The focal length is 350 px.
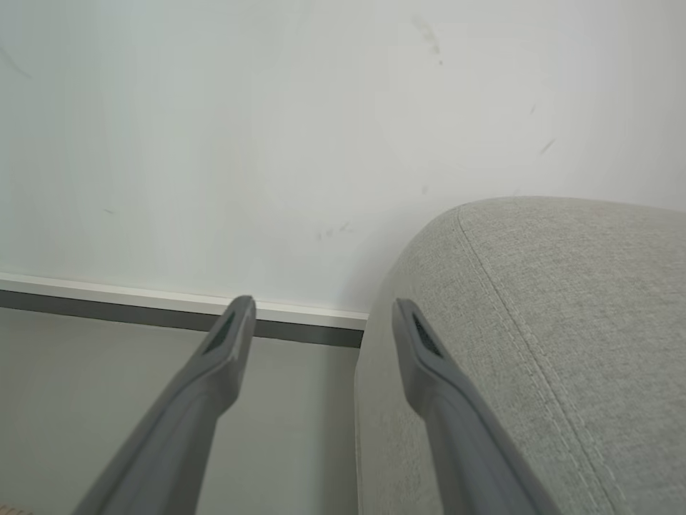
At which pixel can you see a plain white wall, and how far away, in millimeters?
(229, 144), 400 millimeters

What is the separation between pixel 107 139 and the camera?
394 millimetres

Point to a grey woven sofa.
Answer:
[587,343]

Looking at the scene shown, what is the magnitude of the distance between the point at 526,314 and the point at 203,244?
410mm

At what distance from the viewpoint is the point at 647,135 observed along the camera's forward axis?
0.395 metres

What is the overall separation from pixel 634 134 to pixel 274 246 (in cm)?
43.8

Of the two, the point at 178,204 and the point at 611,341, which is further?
the point at 178,204

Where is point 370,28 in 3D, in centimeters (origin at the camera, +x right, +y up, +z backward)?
(2.5, 21.5, -34.4)

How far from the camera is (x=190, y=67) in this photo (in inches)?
14.12

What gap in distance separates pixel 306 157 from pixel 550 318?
0.313m

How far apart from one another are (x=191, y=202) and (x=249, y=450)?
0.313 m

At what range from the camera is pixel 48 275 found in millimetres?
492

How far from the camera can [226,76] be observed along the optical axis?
0.363m

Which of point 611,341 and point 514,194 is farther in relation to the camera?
point 514,194

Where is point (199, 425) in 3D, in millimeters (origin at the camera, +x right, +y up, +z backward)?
(-31, -36, -70)

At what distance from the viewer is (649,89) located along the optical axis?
1.215 feet

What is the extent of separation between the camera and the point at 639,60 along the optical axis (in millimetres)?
357

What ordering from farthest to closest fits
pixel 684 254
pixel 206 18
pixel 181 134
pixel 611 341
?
pixel 181 134, pixel 206 18, pixel 684 254, pixel 611 341

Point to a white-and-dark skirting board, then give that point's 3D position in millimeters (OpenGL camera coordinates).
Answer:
(87,297), at (-385, -59, -501)

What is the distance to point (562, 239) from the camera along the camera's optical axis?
0.217 meters
